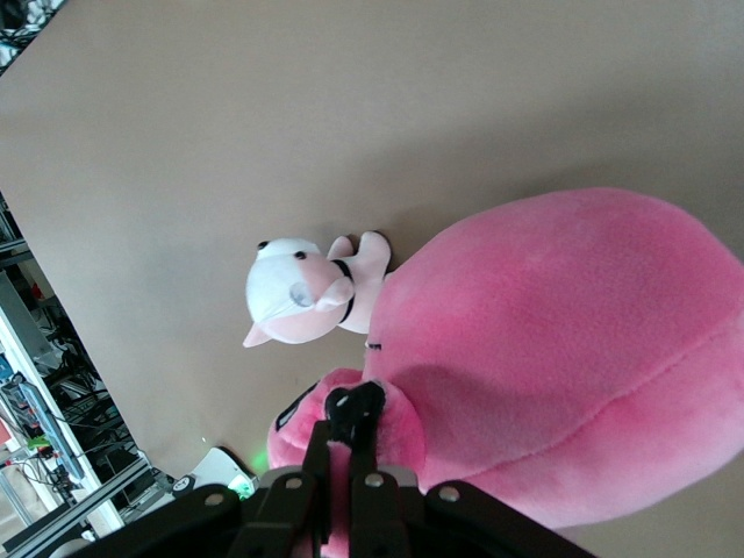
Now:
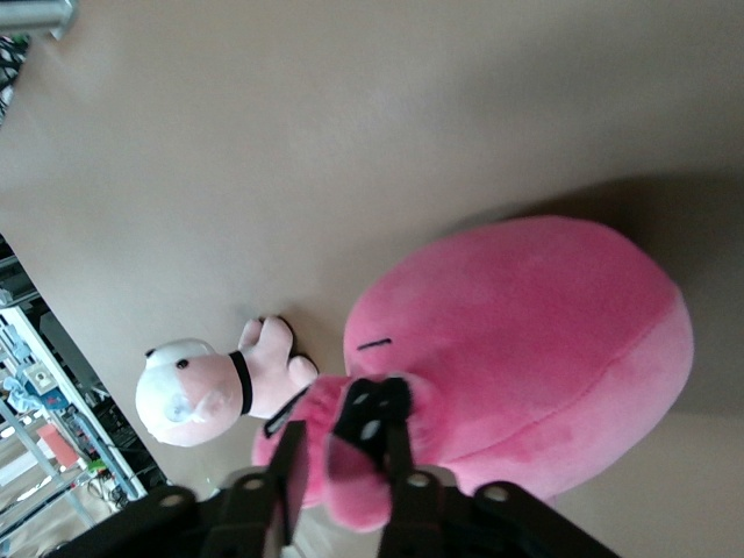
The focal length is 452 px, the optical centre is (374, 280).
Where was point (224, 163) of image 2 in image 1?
[363, 64]
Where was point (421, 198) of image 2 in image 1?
[604, 90]
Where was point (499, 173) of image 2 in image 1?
[704, 60]
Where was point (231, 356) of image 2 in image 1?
[334, 262]
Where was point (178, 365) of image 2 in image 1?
[297, 256]
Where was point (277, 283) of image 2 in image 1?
[387, 194]
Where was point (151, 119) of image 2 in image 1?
[277, 18]
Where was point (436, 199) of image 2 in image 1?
[622, 90]
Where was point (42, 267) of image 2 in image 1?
[39, 204]
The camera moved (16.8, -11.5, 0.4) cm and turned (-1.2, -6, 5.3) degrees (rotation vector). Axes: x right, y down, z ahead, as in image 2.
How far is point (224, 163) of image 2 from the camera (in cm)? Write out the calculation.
Match in image 1: (363, 64)
Lens distortion: small
Without the rotation = (363, 64) rotated by (1.2, 6, -5.3) degrees = (390, 52)
Shift in x = 390 - 224 = 166 px
Pixels from centre = 390 - 374 = 16 px
Depth = (focal length · move right - pixels from centre · move ahead) / shift = (452 · 16.8 - 16 · 0.4) / 166 = (7593.6 - 6.4) / 166 = 7587.2 / 166 = 45.7 cm
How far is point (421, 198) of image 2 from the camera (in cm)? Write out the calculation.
Match in image 1: (604, 90)
Lens distortion: small
Without the rotation = (604, 90) rotated by (1.2, 6, -5.3) degrees = (649, 43)
Shift in x = 649 - 421 = 228 px
Pixels from centre = 649 - 374 = 275 px
Depth = (focal length · move right - pixels from centre · move ahead) / shift = (452 · 16.8 - 275 · 0.4) / 228 = (7593.6 - 110) / 228 = 7483.6 / 228 = 32.8 cm
